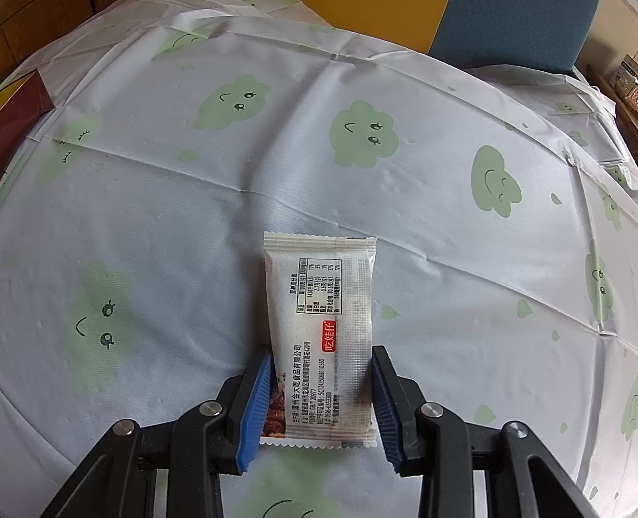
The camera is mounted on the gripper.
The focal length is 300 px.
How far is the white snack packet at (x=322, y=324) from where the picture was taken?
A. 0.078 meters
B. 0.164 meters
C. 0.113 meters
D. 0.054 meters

C

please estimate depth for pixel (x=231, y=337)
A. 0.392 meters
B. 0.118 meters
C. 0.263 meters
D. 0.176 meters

B

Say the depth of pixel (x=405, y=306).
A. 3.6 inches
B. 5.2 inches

B

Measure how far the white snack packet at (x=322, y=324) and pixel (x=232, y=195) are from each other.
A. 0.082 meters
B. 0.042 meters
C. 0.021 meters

A

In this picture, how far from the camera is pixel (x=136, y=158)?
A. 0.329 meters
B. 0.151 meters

B

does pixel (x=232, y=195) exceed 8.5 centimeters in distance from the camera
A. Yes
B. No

A

